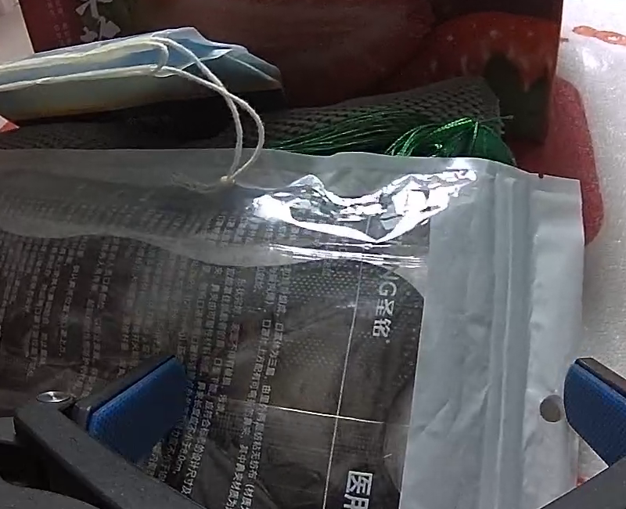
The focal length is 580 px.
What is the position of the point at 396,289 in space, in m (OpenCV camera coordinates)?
(0.023, 0.010, 0.164)

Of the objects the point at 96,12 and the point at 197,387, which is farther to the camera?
the point at 96,12

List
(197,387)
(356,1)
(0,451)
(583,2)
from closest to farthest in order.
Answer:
(0,451) → (197,387) → (356,1) → (583,2)

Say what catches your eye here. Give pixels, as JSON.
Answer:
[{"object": "grey mesh fabric", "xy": [441, 102]}, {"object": "blue face mask", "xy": [90, 70]}]

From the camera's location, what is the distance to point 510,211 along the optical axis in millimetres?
173

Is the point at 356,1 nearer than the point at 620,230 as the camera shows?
No

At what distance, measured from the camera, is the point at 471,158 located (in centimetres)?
18.6

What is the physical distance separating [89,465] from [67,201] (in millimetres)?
152

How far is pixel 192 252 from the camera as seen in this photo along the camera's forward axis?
0.183 metres

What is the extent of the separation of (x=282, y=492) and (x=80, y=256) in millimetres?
102

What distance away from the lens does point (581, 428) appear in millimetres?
114

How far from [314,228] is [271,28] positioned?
5.68 inches

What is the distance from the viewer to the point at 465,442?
14.3cm

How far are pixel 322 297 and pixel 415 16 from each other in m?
0.157

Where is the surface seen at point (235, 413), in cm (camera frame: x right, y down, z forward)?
(-2.2, 4.3, 15.4)

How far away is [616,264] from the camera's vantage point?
217 mm

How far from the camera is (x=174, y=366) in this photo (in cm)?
13.2

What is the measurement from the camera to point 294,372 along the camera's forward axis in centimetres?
15.7
